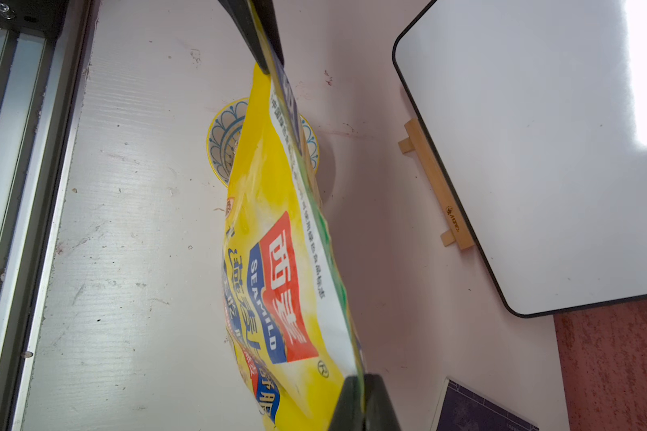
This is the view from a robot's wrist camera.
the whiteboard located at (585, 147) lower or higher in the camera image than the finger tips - Higher
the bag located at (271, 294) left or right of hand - Left
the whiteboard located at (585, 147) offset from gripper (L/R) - 0.25 m to the right
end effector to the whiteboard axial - 0.25 m
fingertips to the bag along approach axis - 0.05 m
